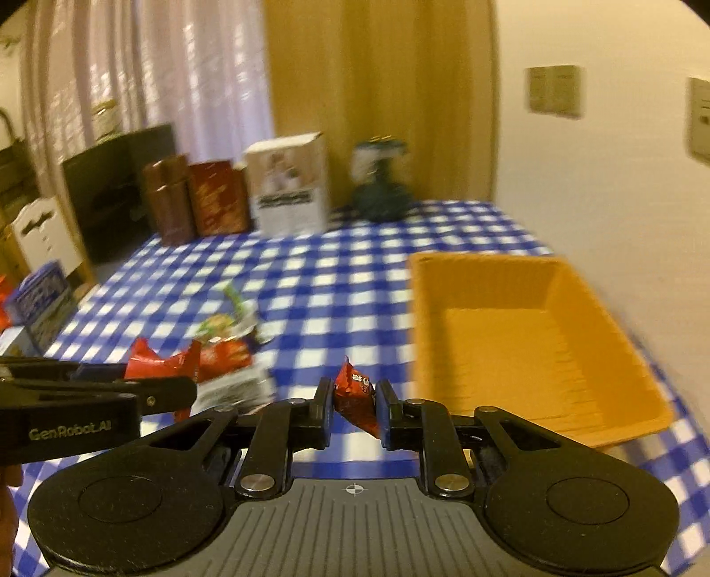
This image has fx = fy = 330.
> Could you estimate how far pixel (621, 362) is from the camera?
Roughly 8.8 inches.
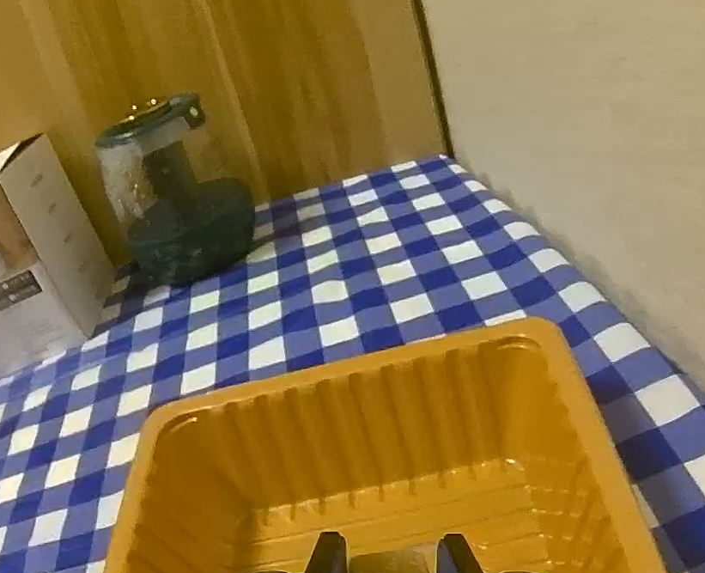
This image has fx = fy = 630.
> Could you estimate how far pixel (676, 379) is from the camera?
Roughly 12.7 inches.
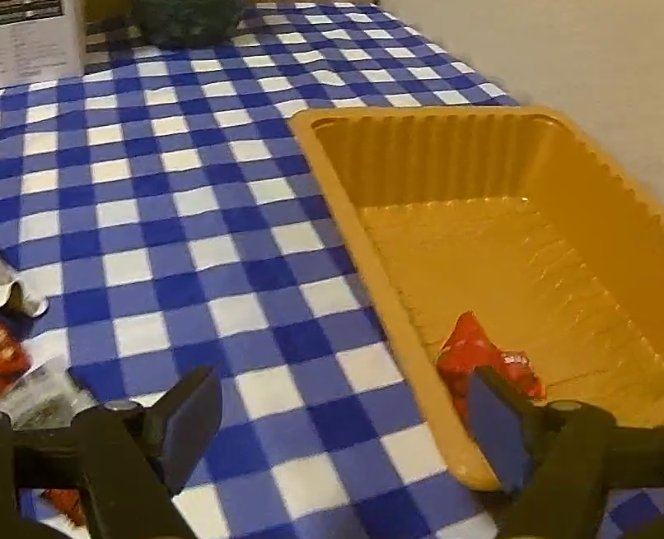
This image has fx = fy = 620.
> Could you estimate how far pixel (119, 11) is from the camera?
Roughly 25.6 inches.
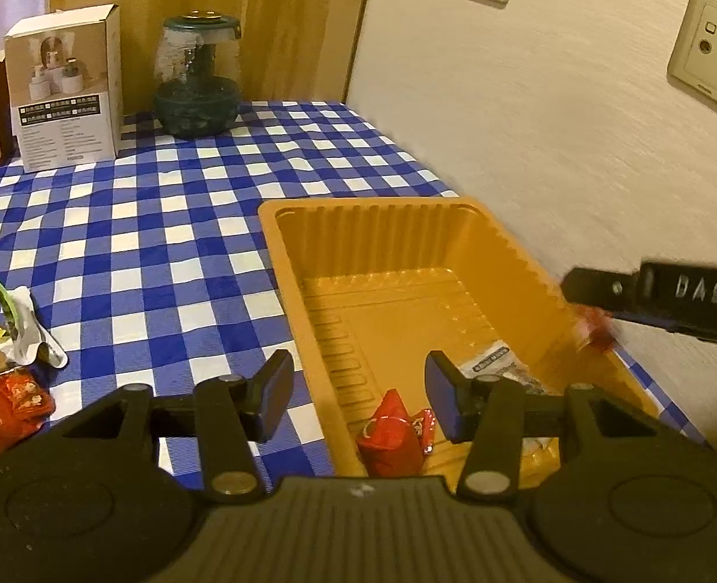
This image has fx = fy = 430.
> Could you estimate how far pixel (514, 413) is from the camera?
Roughly 3.3 inches.
